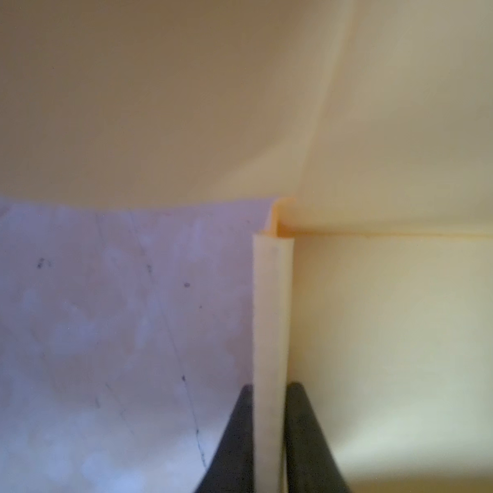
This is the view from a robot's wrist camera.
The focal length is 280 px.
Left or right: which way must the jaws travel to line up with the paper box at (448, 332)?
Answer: Right.
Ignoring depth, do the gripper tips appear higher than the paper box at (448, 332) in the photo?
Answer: No.
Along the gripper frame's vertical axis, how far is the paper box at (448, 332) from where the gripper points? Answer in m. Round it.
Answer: Up 0.02 metres.
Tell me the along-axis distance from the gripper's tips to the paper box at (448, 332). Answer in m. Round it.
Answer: 0.01 metres.
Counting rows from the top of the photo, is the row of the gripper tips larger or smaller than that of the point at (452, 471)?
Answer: Smaller.
